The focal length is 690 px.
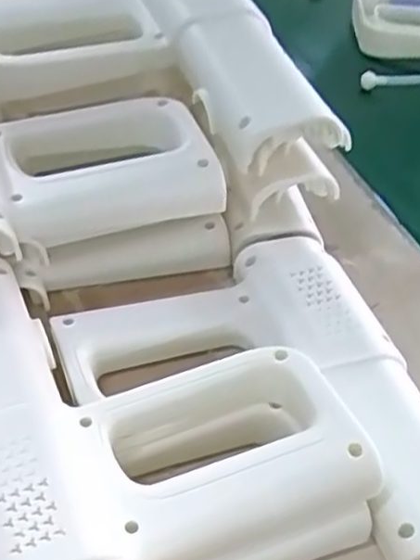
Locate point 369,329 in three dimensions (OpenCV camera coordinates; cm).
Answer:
(8.8, 2.8, 38.1)

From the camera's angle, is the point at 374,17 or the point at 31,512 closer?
the point at 31,512

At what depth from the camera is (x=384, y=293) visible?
1.446ft

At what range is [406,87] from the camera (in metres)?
0.62

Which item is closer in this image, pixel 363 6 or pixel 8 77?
pixel 8 77

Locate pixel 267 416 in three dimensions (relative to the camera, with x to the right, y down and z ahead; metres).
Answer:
(0.030, 0.071, 0.350)

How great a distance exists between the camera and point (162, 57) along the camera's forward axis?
1.460 ft

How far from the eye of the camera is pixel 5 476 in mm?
284

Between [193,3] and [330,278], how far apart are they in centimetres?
18.7

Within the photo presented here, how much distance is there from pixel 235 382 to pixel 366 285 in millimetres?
148

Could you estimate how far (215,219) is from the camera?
0.44 m

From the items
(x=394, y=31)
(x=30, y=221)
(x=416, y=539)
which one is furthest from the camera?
(x=394, y=31)

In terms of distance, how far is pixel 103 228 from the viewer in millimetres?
407

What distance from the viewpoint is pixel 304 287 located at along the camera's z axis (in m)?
0.40

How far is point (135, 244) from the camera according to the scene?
435 millimetres

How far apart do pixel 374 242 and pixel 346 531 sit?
21.2 cm

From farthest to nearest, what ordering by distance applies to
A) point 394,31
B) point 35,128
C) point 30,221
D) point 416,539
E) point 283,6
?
point 283,6 → point 394,31 → point 35,128 → point 30,221 → point 416,539

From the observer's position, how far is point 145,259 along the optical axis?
44.0cm

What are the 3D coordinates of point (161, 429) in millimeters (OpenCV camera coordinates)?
(-24, 75, 341)

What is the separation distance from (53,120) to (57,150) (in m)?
0.02

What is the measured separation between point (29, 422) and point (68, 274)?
0.14 m

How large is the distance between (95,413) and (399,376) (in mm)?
160

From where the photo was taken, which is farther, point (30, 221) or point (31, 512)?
point (30, 221)
